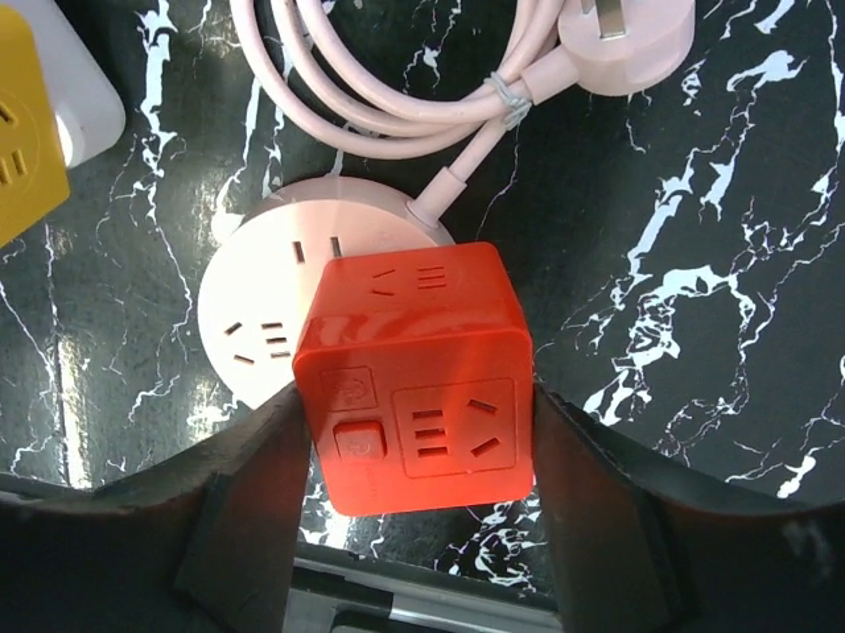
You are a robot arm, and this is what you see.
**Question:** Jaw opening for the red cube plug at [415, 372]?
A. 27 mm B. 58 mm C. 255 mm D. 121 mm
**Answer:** B

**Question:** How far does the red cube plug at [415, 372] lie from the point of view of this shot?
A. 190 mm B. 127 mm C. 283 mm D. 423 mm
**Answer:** B

